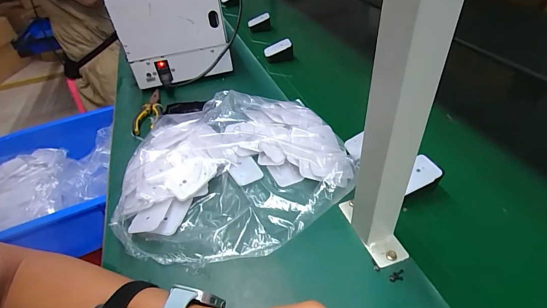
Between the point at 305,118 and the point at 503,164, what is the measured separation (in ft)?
0.96

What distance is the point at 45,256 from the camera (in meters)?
0.32

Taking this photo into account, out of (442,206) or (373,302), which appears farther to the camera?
(442,206)

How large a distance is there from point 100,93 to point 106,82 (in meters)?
0.09

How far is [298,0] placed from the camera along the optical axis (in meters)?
1.59

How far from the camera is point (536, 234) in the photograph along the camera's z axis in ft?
1.25

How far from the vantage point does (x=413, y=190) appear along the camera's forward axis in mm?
411

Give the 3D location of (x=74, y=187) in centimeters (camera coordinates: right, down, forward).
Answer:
(-43.4, 7.2, 68.1)

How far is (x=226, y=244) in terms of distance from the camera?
0.39 meters

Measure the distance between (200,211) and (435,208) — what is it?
32.1cm

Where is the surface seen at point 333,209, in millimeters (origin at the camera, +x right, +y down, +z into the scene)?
(79, 74, 415)

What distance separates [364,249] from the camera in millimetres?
367

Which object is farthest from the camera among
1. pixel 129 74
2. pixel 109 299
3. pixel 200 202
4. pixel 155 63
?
pixel 129 74

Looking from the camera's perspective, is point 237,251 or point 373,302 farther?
point 237,251

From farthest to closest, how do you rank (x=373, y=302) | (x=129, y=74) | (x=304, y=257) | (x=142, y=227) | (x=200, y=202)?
(x=129, y=74)
(x=200, y=202)
(x=142, y=227)
(x=304, y=257)
(x=373, y=302)

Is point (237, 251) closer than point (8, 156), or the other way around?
point (237, 251)

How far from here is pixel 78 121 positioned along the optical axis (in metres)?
0.86

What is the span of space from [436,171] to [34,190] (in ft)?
2.68

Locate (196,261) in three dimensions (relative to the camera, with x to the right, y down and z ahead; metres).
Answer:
(-0.093, 0.129, 0.374)

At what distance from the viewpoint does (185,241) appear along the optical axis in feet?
1.27

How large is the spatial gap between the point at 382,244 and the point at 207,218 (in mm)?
225

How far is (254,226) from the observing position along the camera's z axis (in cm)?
39.9

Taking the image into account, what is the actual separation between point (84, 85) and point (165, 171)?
4.012 ft
